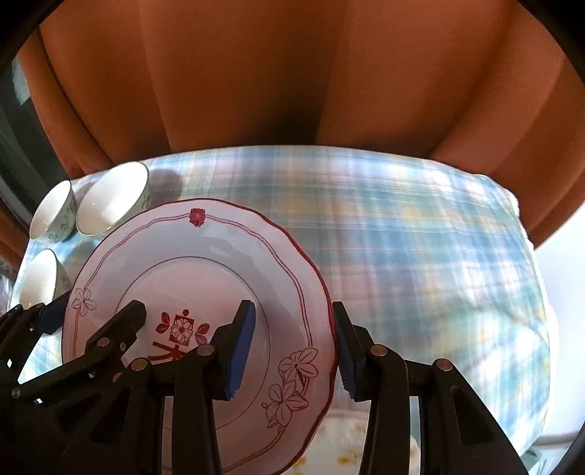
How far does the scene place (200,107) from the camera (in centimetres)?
28.1

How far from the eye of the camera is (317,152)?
330 mm

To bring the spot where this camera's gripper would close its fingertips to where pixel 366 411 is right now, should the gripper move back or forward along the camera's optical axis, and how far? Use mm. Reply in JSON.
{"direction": "forward", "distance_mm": 45}

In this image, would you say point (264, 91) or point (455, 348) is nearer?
point (455, 348)

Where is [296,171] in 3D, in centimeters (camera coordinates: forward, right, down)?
(32.6, 0.9, -11.9)

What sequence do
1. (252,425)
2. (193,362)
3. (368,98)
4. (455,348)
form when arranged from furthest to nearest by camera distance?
(368,98) > (455,348) > (252,425) > (193,362)

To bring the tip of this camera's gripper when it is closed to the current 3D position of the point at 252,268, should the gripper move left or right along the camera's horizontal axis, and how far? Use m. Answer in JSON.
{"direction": "left", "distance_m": 0.023}

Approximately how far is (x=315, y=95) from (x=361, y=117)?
0.253 ft

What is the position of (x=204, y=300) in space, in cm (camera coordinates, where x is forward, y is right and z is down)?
(13.4, -5.5, 3.2)

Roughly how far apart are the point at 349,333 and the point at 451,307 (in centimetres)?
23.1

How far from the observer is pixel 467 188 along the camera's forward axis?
1.090 feet

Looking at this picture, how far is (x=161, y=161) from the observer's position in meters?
0.330

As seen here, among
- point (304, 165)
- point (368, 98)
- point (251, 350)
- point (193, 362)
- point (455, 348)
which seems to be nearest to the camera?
point (193, 362)

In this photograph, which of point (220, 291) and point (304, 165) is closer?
point (220, 291)

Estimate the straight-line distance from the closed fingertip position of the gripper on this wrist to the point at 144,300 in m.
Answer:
0.106

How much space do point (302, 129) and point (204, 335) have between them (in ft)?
1.069

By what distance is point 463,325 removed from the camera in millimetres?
212

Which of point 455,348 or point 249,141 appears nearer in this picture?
point 455,348

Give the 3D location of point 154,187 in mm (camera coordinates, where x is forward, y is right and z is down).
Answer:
(308, -222, -102)

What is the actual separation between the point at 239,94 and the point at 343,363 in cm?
34.6

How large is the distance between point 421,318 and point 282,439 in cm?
21.4

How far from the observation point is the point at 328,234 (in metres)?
0.276

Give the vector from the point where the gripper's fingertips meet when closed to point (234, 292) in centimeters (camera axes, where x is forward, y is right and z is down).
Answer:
(0.3, -3.5, -1.1)

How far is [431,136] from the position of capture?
1.034ft

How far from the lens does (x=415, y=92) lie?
0.779 feet

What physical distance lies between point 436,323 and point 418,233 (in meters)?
0.128

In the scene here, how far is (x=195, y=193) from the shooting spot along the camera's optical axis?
0.996 feet
